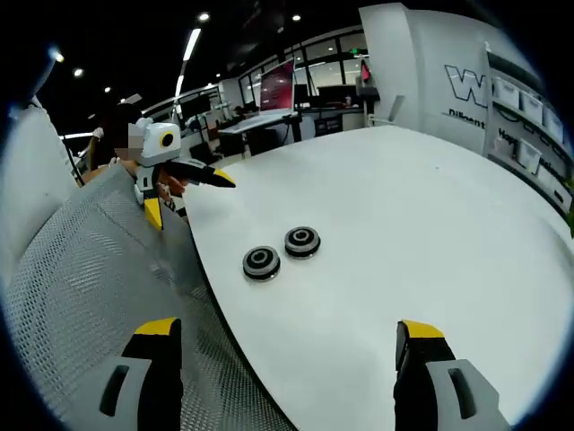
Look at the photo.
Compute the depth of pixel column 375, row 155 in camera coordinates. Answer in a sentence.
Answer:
Its depth is about 16.0 in.
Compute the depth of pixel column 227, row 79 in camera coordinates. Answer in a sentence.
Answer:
Its depth is about 129.0 in.
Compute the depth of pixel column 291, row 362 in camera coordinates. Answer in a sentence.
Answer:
Its depth is about 5.2 in.
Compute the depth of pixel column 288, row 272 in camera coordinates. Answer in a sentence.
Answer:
Its depth is about 8.0 in.
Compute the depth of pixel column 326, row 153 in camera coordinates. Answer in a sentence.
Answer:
Its depth is about 17.4 in.
